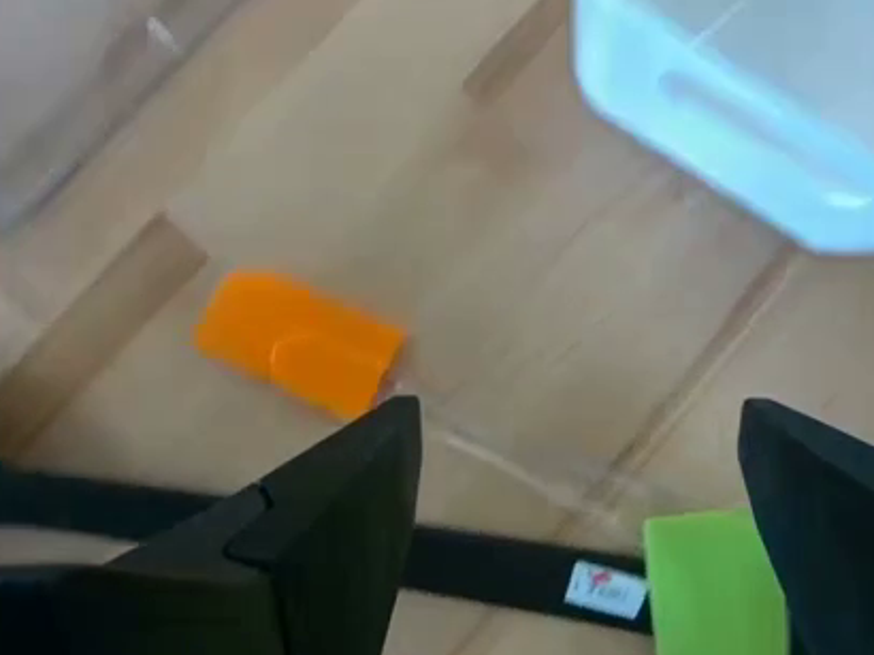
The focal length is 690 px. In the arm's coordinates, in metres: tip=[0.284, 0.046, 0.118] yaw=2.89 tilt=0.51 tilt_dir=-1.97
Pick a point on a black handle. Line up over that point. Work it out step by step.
Black handle: at (474, 560)
Where the gripper would land: (525, 419)
Offset right in the image ≈ -0.016 m
Offset up in the image ≈ -0.042 m
Image right, in the arm's axes = (cos(yaw), sin(yaw)) = (cos(2.89), sin(2.89)) = (-0.969, 0.249)
Image up, in the arm's axes = (-sin(yaw), cos(yaw)) = (-0.249, -0.969)
Move = offset right · image right + offset up · image up = -0.016 · (-0.969, 0.249) + (-0.042) · (-0.249, -0.969) = (0.026, 0.037) m
Goal = tip + move = (0.284, 0.046) + (0.026, 0.037) = (0.310, 0.083) m
Distance to move = √(0.026² + 0.037²) = 0.045 m
Lined up to begin with (within 0.02 m)? 0.045 ≥ 0.02, so no
